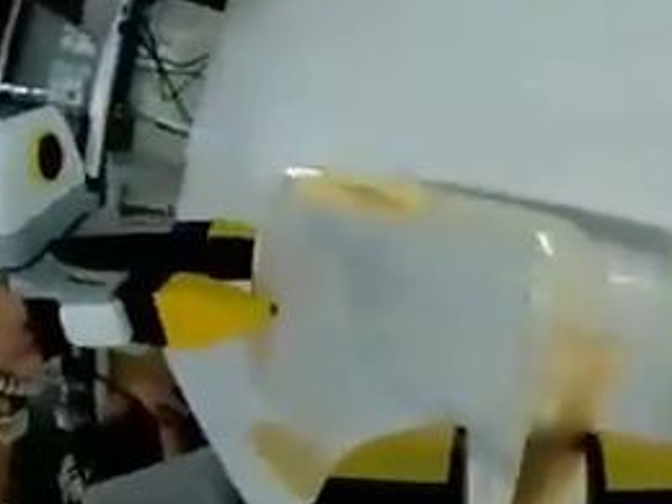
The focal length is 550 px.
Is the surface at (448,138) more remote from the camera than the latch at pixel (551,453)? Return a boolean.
True
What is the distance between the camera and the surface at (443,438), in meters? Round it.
0.11
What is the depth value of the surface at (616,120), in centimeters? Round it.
18
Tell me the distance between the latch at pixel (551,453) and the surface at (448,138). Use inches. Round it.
7
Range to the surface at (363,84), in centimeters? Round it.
34
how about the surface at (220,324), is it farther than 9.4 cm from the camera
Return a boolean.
True
